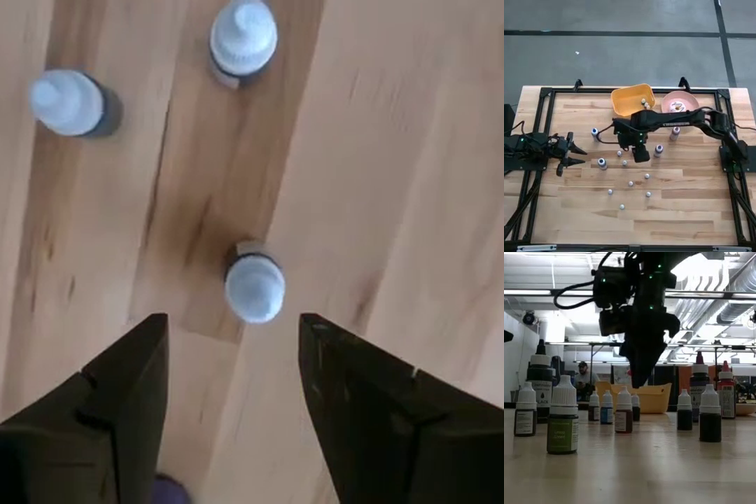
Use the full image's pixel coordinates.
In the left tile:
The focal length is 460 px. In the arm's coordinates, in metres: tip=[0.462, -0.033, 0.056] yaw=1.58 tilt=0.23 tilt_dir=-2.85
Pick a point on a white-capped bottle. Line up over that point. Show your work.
White-capped bottle: pixel (257, 284)
Where the gripper would land: (237, 314)
Offset right in the image ~ 0.005 m
Offset up in the image ~ 0.007 m
Image right, in the arm's axes = (cos(yaw), sin(yaw)) = (cos(1.58), sin(1.58)) = (-0.009, 1.000)
Image up, in the arm's axes = (-sin(yaw), cos(yaw)) = (-1.000, -0.009)
Move = offset right * image right + offset up * image up = 0.005 * (-0.009, 1.000) + 0.007 * (-1.000, -0.009) = (-0.007, 0.005) m
New position = tip + move = (0.462, -0.033) + (-0.007, 0.005) = (0.455, -0.028) m
Distance to move = sqrt((-0.007)**2 + 0.005**2) = 0.009 m
Already lined up (within 0.02 m)? 0.009 < 0.02, so yes
